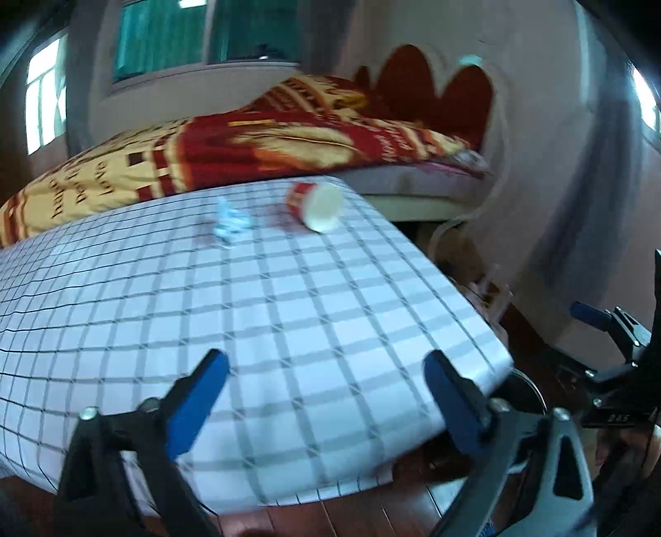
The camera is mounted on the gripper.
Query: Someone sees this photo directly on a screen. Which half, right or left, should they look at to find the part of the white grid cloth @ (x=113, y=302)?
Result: left
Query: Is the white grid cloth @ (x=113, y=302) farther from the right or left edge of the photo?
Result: right
